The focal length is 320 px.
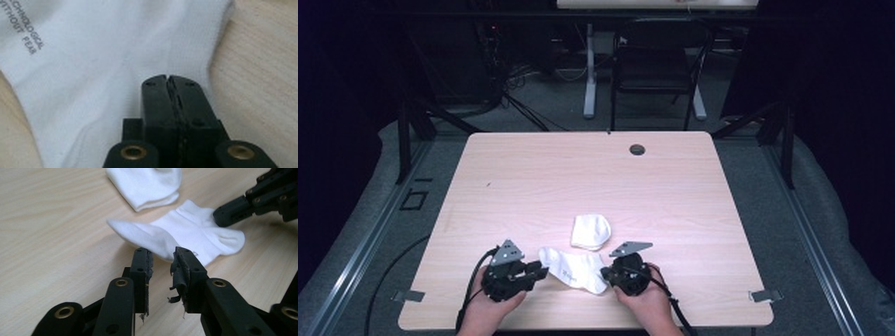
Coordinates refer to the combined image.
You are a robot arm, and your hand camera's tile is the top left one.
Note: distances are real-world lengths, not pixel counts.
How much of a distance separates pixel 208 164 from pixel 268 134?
4.4 cm

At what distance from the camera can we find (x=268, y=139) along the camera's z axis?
0.107m

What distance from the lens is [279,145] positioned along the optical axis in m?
0.106

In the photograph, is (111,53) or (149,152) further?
(111,53)

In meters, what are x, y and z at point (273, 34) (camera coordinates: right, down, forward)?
(0.047, -0.019, 0.122)

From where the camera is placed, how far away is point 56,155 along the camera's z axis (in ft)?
0.322

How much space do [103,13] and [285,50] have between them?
7.0cm

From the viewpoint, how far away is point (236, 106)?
0.114 m

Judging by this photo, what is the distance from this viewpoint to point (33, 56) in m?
0.120

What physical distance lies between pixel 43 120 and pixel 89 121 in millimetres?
18

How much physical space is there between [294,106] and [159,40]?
0.051 meters

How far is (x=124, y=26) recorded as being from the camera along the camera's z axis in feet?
0.378

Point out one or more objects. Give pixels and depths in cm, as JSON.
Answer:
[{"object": "sock", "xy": [72, 44], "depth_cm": 11.9}]

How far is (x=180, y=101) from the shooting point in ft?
0.271

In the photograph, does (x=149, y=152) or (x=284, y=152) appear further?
(x=284, y=152)

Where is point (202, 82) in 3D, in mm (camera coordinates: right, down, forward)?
(18, -1, 108)

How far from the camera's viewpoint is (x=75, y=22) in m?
0.126

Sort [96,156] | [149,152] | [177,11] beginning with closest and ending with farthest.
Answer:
1. [149,152]
2. [96,156]
3. [177,11]
